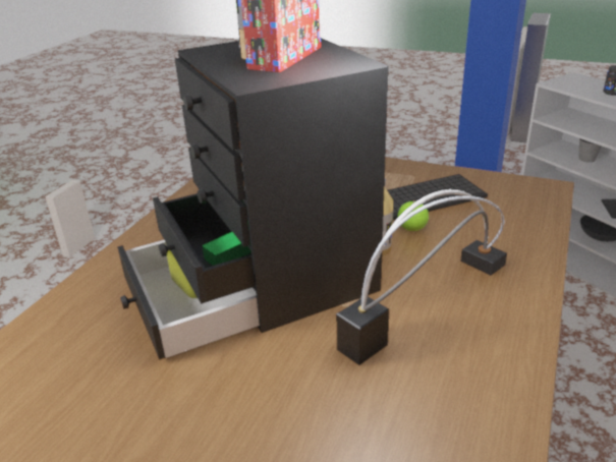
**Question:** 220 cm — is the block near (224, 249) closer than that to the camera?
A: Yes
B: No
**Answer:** A: Yes

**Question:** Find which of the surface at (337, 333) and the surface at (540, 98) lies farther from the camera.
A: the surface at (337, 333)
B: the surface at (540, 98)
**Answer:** B: the surface at (540, 98)

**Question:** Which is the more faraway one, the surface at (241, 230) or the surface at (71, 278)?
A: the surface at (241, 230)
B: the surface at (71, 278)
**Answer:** B: the surface at (71, 278)

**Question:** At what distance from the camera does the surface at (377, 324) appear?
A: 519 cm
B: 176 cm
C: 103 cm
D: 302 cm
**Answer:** C: 103 cm

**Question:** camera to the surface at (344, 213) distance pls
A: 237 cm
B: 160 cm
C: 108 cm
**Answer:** C: 108 cm

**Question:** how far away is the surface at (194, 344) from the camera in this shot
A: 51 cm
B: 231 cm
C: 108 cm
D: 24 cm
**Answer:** C: 108 cm

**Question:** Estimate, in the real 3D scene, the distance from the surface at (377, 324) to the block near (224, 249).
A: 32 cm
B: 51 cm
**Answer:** A: 32 cm

